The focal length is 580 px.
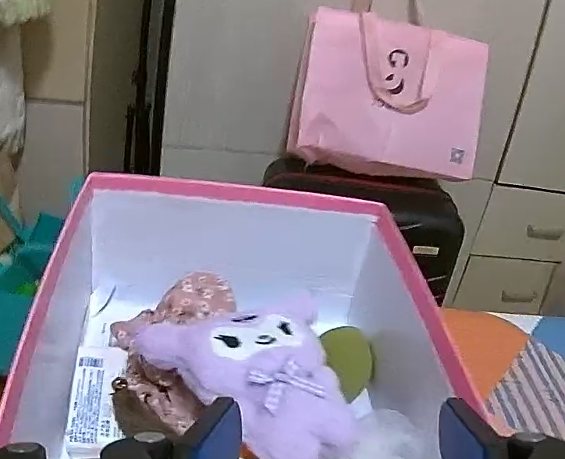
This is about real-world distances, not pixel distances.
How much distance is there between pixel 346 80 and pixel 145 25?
55.9 cm

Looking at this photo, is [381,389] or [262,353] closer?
[262,353]

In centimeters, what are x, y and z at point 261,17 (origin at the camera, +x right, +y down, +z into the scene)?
(-4.1, -37.6, 98.9)

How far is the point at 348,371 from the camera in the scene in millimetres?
369

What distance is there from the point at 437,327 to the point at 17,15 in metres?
0.905

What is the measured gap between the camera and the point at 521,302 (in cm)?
138.6

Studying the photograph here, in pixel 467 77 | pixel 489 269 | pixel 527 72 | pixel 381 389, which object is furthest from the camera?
pixel 489 269

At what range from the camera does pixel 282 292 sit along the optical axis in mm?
426

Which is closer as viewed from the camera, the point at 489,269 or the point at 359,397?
the point at 359,397

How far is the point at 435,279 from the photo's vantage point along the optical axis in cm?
100.7

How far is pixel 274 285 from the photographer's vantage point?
422 millimetres

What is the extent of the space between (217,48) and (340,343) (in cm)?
76.4

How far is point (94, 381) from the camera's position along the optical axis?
0.328 meters

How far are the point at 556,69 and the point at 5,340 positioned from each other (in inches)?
45.88

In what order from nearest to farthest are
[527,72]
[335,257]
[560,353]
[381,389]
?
[381,389], [335,257], [560,353], [527,72]

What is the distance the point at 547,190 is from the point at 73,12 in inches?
42.63

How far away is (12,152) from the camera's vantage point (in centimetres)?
113.8

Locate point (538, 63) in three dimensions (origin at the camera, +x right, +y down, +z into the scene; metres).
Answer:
(0.509, -0.345, 1.066)

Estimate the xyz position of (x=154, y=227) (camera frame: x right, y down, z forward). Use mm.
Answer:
(-88, -2, 392)

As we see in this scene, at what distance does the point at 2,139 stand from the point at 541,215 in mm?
1190

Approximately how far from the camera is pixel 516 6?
3.289 feet

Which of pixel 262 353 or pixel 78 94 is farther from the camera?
pixel 78 94

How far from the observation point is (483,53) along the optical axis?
0.962 metres
